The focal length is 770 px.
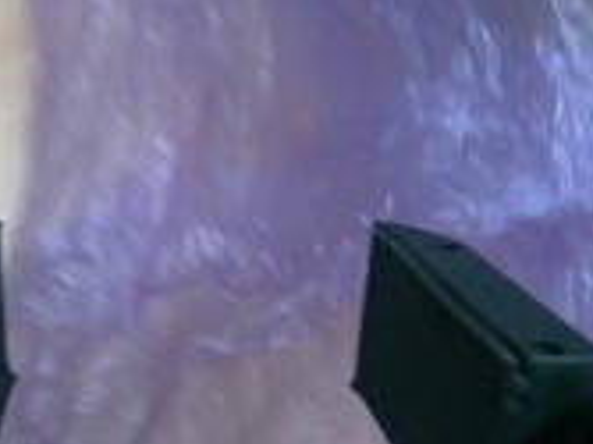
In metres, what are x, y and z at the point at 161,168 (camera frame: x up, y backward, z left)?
(0.013, -0.179, 0.032)

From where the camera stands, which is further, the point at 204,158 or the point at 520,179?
the point at 520,179

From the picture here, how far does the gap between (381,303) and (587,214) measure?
0.121 metres

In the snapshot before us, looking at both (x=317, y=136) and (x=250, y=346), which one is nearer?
(x=250, y=346)

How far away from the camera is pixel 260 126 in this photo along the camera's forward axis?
196mm

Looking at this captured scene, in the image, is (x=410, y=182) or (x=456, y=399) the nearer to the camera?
(x=456, y=399)

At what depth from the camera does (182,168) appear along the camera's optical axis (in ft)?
0.594

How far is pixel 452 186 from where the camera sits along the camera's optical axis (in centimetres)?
20.3

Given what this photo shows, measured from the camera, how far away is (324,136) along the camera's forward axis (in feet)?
0.658

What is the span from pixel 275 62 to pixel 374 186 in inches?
1.76

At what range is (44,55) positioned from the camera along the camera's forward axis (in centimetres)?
19.0

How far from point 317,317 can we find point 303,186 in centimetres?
3.5

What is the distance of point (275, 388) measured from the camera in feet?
0.510

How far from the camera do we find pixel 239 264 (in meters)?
0.169

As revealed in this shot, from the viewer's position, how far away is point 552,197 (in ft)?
0.680

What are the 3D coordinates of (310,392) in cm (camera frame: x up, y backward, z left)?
(-3.4, -15.8, -0.2)

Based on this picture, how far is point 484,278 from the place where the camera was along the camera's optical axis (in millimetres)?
94

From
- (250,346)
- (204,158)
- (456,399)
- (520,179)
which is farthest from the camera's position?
(520,179)

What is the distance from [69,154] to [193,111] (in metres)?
0.034

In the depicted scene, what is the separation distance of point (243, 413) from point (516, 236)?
0.085 metres

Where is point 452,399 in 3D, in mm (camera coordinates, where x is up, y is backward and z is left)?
(-19, -87, -16)

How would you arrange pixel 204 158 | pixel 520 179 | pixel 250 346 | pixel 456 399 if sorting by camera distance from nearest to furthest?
pixel 456 399, pixel 250 346, pixel 204 158, pixel 520 179

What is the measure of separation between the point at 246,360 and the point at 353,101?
0.275 feet
